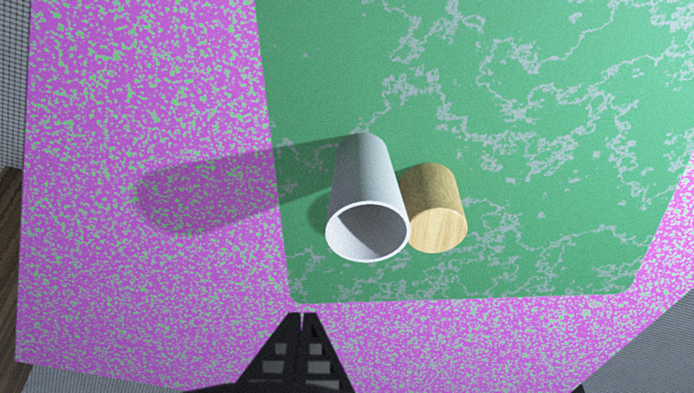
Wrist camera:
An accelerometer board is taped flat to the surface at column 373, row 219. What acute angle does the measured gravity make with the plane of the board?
Around 6°.

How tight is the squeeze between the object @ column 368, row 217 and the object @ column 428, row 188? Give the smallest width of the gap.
Around 0.018 metres.

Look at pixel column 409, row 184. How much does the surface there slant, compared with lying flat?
Around 90°.

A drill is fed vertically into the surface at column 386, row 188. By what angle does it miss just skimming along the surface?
Around 6°.

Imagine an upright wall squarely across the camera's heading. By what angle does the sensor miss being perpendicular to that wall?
Around 41°.

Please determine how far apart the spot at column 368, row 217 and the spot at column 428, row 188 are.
Around 0.063 metres.

